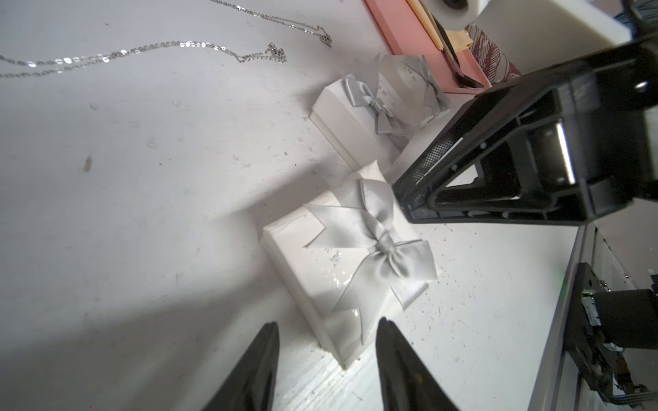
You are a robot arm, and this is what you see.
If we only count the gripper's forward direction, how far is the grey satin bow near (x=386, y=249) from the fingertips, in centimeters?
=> approximately 3.3 cm
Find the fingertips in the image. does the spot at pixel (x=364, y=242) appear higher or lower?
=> higher
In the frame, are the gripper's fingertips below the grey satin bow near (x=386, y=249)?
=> yes
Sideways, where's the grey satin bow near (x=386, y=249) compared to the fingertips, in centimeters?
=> right: 3.0 cm
